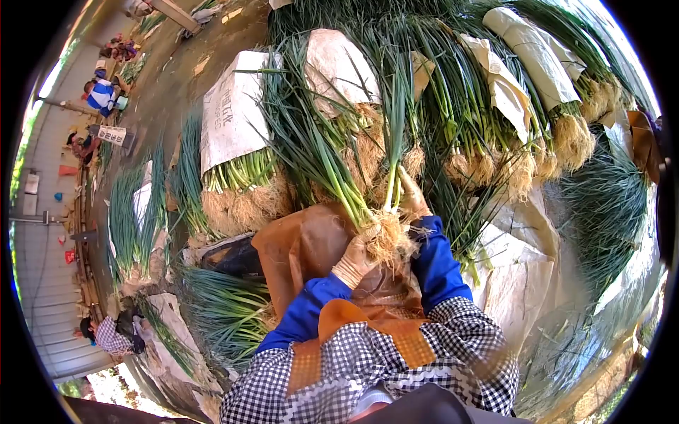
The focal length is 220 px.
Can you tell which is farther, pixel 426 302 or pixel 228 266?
pixel 228 266

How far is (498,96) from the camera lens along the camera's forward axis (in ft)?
1.53

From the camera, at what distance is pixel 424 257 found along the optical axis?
17.54 inches

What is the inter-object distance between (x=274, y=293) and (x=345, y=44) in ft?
2.93

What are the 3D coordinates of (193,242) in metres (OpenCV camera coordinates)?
(-0.760, 0.138, 0.912)

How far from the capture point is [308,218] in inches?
19.72

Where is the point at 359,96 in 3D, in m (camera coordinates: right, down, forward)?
(0.051, -0.363, 0.591)

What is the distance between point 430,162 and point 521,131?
350 mm

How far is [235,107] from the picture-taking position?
656mm

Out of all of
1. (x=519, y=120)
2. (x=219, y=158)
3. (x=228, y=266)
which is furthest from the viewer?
(x=228, y=266)

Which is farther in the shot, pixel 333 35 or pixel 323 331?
pixel 333 35

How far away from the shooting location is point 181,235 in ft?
3.82

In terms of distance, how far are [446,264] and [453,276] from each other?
3.3 cm

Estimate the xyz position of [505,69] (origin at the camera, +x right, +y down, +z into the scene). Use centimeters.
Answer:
(54.6, -48.6, 44.3)

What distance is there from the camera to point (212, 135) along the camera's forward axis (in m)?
0.68

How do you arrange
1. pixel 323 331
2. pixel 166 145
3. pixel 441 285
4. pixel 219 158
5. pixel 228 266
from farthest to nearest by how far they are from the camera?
pixel 166 145
pixel 228 266
pixel 219 158
pixel 441 285
pixel 323 331

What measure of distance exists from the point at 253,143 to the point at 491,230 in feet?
3.06

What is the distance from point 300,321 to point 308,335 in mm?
33

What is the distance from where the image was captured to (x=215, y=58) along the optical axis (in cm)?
117.2

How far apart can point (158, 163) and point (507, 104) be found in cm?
217.6

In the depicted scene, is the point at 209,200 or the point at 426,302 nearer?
the point at 426,302

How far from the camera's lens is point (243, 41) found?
1.08 metres

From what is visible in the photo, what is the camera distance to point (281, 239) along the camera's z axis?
21.54 inches
